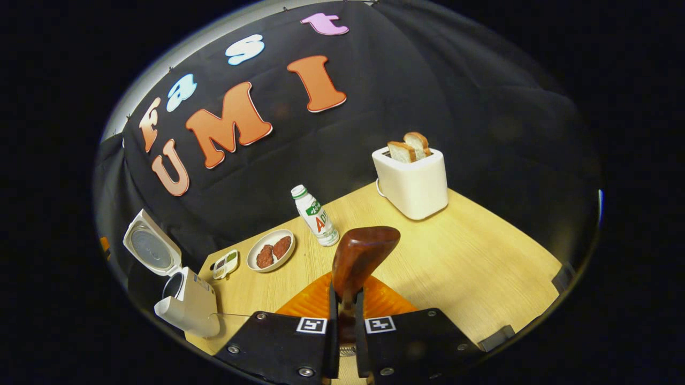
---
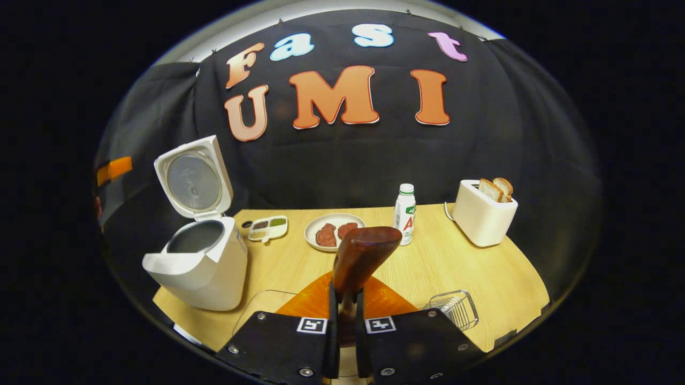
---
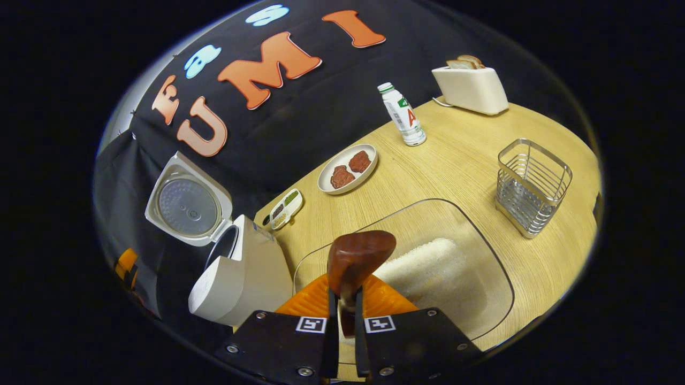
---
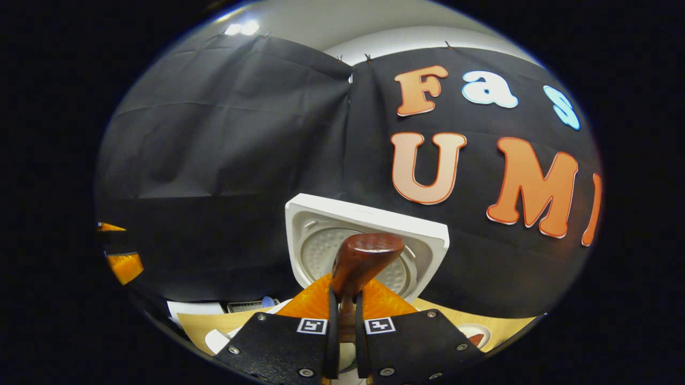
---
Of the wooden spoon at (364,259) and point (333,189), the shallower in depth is the wooden spoon at (364,259).
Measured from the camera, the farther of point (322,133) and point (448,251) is point (322,133).
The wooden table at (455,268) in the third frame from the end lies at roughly fourteen inches from the camera.
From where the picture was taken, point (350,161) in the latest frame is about thirty-six inches away.
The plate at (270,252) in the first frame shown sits twenty-one inches from the camera.
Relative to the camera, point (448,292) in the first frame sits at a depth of eight inches.
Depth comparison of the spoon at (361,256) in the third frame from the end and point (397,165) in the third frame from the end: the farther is point (397,165) in the third frame from the end.
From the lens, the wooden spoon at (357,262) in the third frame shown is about three inches away.
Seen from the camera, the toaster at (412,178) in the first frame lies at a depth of thirteen inches.
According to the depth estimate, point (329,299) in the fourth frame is four inches from the camera.
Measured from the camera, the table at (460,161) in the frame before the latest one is twelve inches away.
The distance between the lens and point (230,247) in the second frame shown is thirteen inches.
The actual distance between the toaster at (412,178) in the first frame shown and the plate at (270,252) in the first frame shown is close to twenty inches.
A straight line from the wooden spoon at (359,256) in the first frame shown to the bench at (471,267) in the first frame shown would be twelve inches long.
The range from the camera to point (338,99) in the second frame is twenty-four inches.
